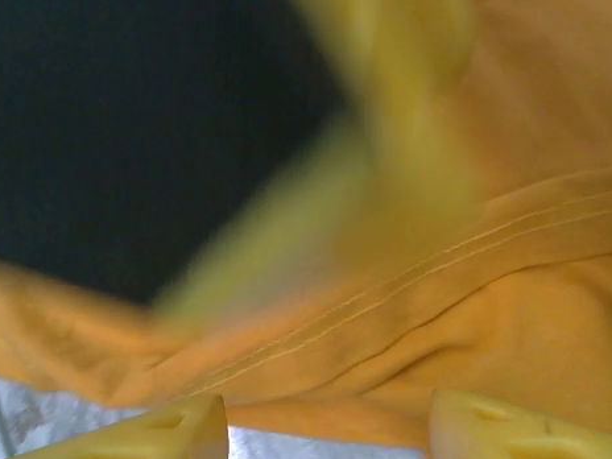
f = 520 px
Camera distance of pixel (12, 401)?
247 mm

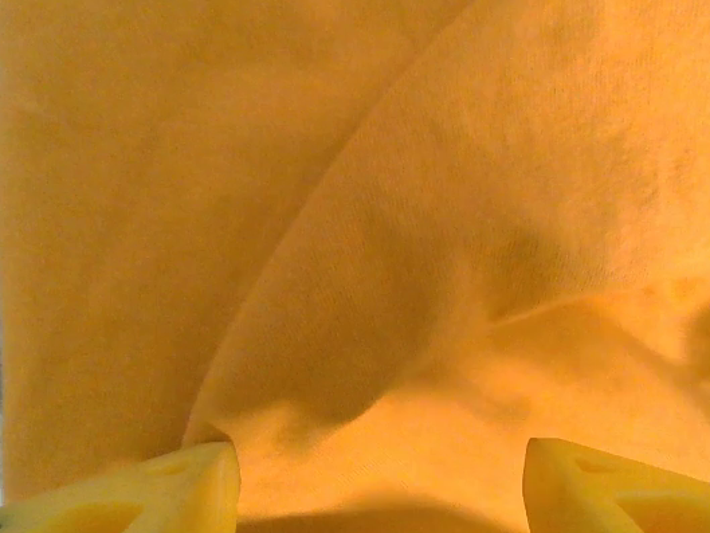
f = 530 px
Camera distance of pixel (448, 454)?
111 mm

